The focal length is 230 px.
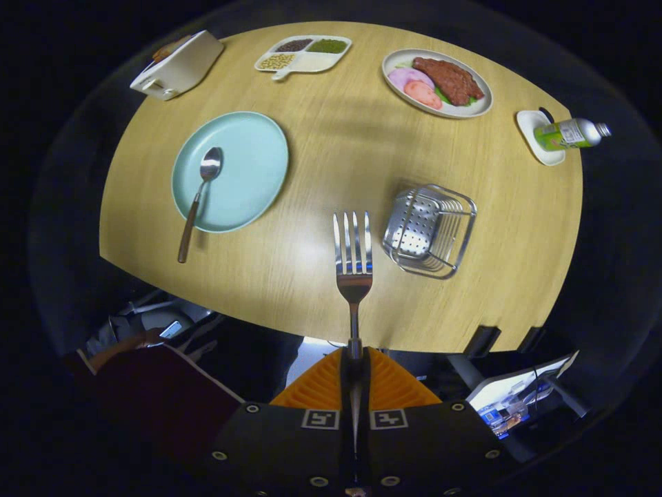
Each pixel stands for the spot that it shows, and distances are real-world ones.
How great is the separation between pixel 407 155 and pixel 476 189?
4.74 inches

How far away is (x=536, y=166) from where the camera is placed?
254 mm

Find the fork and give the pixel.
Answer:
[353, 259]

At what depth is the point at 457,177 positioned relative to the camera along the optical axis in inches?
11.00

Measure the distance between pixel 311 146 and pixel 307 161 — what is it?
2.7cm

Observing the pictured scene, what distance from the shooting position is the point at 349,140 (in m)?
0.28

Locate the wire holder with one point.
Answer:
(429, 230)

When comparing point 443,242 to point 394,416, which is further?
point 443,242

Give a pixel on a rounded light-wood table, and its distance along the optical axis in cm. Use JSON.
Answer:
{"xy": [336, 159], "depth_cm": 29.1}

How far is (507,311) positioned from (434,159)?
335 millimetres

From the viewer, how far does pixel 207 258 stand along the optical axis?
33.1cm

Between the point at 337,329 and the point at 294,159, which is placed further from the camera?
the point at 337,329

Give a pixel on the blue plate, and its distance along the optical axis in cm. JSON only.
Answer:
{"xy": [254, 166], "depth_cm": 29.4}

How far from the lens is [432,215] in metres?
0.28

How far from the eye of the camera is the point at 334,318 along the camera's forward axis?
33.2cm

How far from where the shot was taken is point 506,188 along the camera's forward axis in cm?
27.2

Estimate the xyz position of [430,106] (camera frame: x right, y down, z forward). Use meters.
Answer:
(0.141, -0.251, 0.253)

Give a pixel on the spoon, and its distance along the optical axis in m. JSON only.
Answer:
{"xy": [211, 164], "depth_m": 0.290}

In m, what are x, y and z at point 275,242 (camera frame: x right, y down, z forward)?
(-0.080, -0.010, 0.317)

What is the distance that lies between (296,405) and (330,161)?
1.006ft

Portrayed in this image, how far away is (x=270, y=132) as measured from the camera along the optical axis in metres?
0.28

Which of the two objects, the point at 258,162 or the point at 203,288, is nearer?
the point at 258,162
